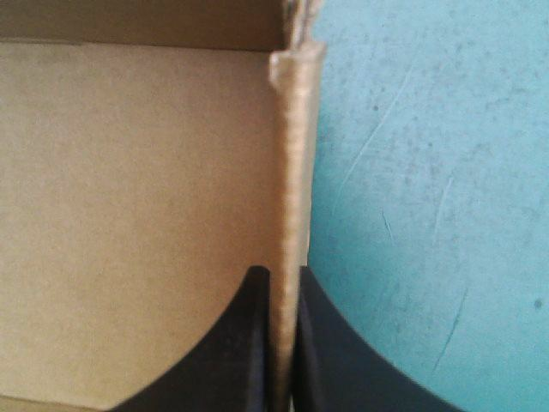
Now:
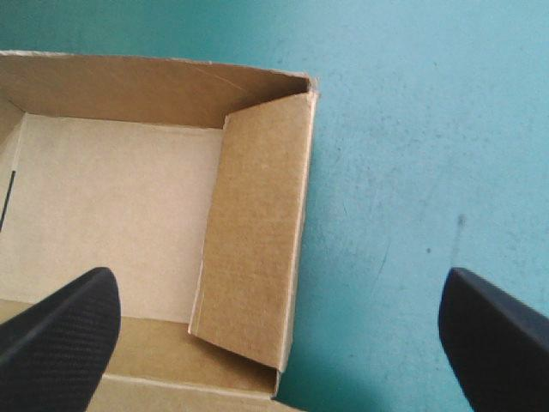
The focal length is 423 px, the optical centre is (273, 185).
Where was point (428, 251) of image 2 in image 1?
[537, 304]
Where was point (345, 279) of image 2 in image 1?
[384, 352]
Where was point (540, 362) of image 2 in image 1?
on the gripper
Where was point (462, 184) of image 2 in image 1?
out of view
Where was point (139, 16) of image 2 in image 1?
out of view
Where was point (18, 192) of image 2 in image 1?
out of view
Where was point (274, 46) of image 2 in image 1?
out of view
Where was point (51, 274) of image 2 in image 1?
out of view
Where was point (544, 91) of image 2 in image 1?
out of view
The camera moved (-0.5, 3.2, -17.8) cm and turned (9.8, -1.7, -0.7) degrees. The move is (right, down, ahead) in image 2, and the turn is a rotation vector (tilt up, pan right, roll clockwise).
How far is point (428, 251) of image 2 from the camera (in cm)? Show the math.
Same point in image 1: (537, 304)
Lens distortion: small
With the camera's turn undone = (537, 304) rotated by (-9.8, 1.7, 0.7) degrees = (572, 394)
Shift in x = 572 - 428 = 144 px
Pixels from centre = 572 - 273 = 299 px
Depth = (focal length * move right - pixels from centre * move ahead) / shift = (423 * (-0.5) - 299 * (-17.8)) / 144 = (-211.5 - (-5322.2)) / 144 = 5110.7 / 144 = 35.5 cm
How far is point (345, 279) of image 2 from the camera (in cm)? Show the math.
Same point in image 1: (384, 352)
Lens distortion: small
With the camera's turn undone = (384, 352) rotated by (-9.8, 1.7, 0.7) degrees = (405, 446)
Shift in y = 446 - 279 = 167 px
Pixels from centre = 446 - 185 = 261 px
Depth = (focal length * move down - pixels from centre * move ahead) / shift = (423 * 3.2 - 261 * (-17.8)) / 167 = (1353.6 - (-4645.8)) / 167 = 5999.4 / 167 = 35.9 cm
